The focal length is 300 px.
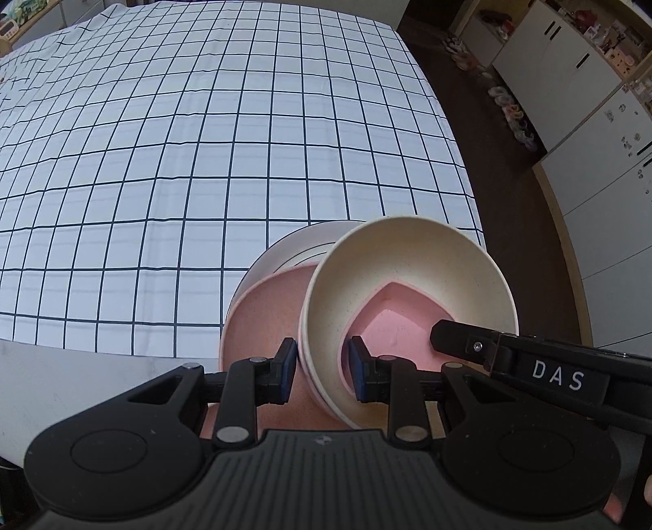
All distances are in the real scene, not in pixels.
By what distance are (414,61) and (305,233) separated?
1.453 ft

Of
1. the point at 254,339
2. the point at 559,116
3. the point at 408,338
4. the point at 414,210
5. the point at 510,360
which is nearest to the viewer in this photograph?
the point at 510,360

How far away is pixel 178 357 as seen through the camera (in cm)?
21.7

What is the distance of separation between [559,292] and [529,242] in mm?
342

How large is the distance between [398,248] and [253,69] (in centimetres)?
35.2

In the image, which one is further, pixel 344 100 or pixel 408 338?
pixel 344 100

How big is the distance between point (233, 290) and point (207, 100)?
243mm

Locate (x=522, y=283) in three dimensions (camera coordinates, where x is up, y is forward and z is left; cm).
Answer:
(-6.1, 127.3, -98.7)

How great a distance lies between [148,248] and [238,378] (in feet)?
0.686

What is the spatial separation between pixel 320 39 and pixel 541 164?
1.904 meters

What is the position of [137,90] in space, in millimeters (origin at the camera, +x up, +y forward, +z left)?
(241, 298, 247)

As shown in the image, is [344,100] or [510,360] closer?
[510,360]

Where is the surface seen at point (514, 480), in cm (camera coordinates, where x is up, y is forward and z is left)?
(-4.1, 4.0, -3.7)

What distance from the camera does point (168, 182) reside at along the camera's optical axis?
0.265m

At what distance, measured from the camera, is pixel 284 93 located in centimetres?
33.8

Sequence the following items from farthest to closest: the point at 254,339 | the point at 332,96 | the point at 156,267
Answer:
the point at 332,96
the point at 156,267
the point at 254,339

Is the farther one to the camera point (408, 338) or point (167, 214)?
point (167, 214)

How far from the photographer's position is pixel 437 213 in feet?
1.047

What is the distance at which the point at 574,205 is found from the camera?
4.396ft

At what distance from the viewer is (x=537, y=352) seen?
8.6 cm

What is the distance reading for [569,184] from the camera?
4.459 feet

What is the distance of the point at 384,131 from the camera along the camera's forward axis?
0.348 metres

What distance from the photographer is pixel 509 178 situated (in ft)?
5.039
